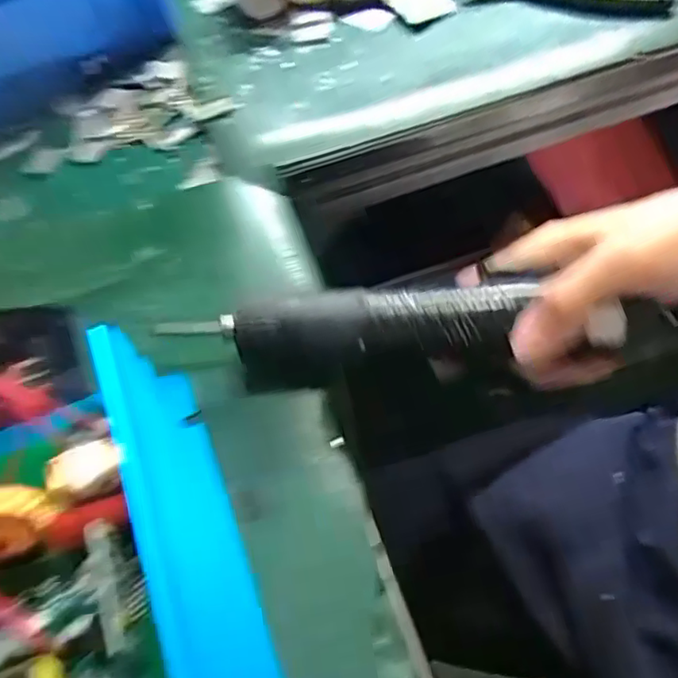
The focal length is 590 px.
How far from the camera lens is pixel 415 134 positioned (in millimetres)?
383

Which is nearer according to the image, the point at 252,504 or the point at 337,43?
the point at 252,504

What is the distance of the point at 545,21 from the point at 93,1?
304mm

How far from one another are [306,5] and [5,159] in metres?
0.24

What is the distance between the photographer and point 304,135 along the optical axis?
40.0 centimetres

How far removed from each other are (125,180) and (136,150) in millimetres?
24

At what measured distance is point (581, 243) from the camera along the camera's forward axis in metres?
0.28

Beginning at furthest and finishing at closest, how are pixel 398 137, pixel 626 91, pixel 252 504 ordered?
pixel 626 91
pixel 398 137
pixel 252 504

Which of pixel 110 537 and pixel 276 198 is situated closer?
pixel 110 537

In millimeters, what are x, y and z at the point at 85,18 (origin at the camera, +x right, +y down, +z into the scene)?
(-168, -212, 394)

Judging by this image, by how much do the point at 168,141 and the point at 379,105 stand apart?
0.14 metres

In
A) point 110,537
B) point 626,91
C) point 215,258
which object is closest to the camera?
point 110,537

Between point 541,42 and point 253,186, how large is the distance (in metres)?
0.23

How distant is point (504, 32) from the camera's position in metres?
0.41

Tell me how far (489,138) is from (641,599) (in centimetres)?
31.0

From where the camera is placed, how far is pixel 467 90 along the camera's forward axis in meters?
0.42

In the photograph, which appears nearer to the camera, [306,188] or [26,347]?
[26,347]

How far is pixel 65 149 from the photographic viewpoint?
0.40 metres

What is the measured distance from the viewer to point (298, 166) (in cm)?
37.0

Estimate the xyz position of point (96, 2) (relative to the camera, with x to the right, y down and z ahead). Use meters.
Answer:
(-0.160, -0.222, 0.392)

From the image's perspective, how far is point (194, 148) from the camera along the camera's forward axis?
1.273 feet

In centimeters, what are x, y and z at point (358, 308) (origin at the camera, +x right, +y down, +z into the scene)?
(0.9, -1.4, 27.7)

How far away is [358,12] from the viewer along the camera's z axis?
0.44 metres
